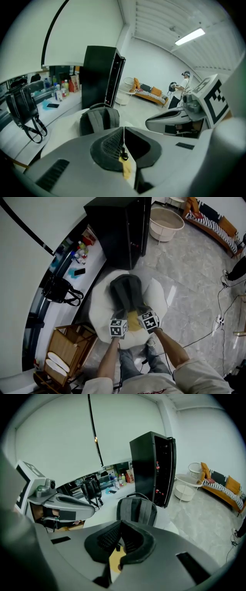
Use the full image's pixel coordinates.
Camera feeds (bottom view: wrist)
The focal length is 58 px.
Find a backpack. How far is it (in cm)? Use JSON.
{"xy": [136, 510], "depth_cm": 35.2}
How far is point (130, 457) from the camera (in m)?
0.922
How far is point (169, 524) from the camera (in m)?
0.383
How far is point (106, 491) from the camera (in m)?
0.943
